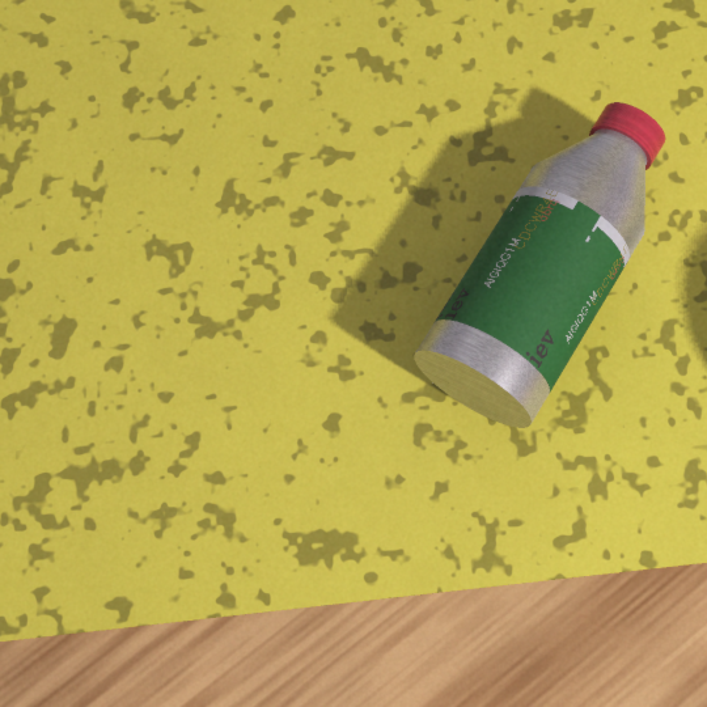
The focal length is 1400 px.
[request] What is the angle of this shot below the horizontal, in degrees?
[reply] 69
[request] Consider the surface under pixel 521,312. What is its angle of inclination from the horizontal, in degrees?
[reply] 12
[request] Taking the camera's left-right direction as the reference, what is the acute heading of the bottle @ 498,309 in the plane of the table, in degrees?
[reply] 58
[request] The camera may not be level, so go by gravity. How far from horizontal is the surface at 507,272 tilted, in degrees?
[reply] 17
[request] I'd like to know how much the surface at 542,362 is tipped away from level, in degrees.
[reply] 52
